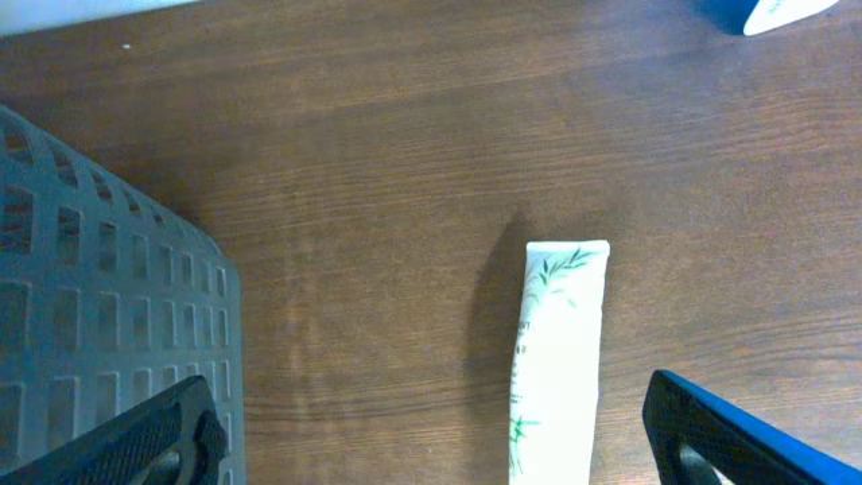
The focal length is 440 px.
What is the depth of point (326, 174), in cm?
39.4
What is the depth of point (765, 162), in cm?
35.2
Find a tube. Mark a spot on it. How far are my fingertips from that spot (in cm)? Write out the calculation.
Where the fingertips would meet: pixel (428, 398), depth ≈ 9.5 cm
Tube: pixel (555, 368), depth ≈ 29.6 cm
Forward = object depth - fingertip depth = 29.6 - 9.5 = 20.1 cm
Right of the fingertips ≈ 8.4 cm
Down from the fingertips ≈ 5.1 cm
Straight-line distance = √(forward² + right² + down²) = √(20.1² + 8.4² + 5.1²) = 22.4 cm
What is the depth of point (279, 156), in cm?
40.3
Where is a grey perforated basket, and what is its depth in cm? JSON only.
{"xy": [121, 280], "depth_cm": 21.7}
